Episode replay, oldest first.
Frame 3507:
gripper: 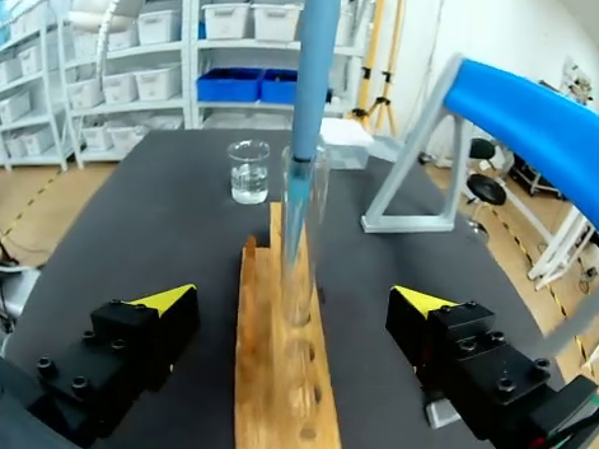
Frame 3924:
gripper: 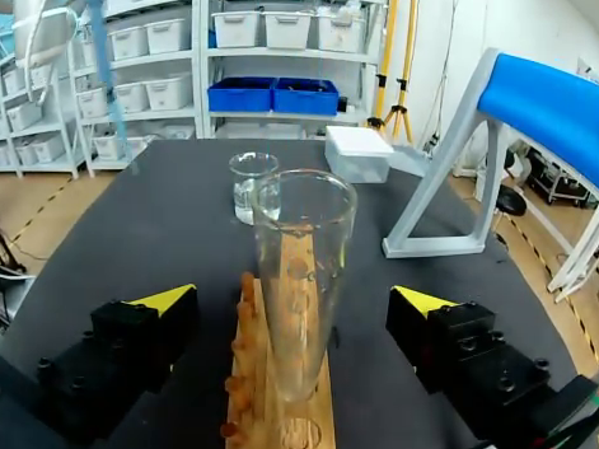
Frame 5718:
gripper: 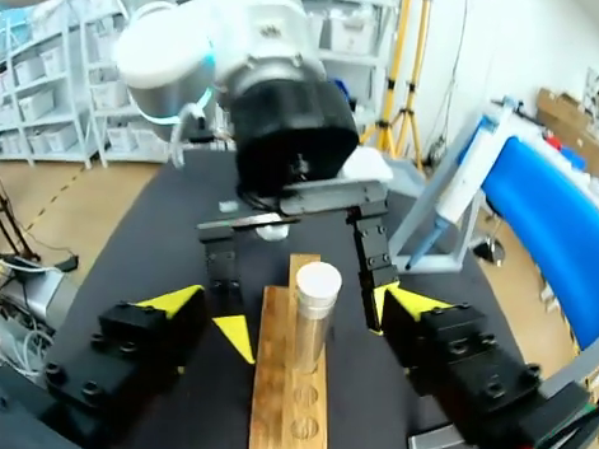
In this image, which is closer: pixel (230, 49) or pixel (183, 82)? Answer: Pixel (230, 49) is in front.
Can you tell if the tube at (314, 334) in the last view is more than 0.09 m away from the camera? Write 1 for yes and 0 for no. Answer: 1
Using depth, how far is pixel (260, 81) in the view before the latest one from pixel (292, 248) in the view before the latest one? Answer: roughly 2.18 m
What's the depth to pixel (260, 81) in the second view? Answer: I'd estimate 1.90 m.
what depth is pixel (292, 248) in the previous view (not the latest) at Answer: Looks like 0.07 m.
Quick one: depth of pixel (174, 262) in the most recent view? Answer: Somewhere near 0.39 m.
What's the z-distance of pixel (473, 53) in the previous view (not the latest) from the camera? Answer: Somewhere near 1.77 m.
